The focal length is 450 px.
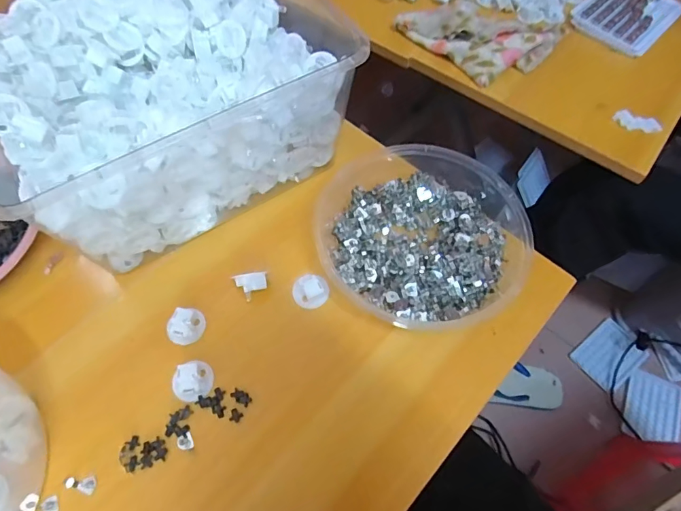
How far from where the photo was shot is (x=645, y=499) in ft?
2.247

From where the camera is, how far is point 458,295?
0.386 metres

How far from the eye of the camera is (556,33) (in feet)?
1.807

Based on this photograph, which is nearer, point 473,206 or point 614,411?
point 473,206

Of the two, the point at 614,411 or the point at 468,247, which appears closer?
the point at 468,247

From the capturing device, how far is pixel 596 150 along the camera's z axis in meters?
0.489

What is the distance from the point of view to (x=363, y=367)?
0.375m

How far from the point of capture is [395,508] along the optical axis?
33.3 centimetres

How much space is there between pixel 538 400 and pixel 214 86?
0.776 metres

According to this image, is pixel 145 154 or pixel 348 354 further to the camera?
pixel 348 354

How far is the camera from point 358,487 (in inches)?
13.36

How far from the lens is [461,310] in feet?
1.253

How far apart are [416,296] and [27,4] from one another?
0.447 m

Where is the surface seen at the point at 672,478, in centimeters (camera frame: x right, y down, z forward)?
(48.0, 32.2, 64.9)

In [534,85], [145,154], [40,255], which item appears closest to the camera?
[145,154]

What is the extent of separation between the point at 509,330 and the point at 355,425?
0.514 ft

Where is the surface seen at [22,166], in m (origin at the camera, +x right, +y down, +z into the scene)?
(-0.246, -0.069, 0.347)

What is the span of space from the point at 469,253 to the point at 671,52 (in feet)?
1.275

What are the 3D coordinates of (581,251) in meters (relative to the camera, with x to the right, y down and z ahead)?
(0.340, -0.005, 0.634)

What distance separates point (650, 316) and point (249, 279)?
0.859 m

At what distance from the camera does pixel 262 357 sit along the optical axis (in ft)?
1.257

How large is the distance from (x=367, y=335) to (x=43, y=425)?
26.7 cm

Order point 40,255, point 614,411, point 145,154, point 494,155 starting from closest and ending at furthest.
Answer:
point 145,154
point 40,255
point 614,411
point 494,155
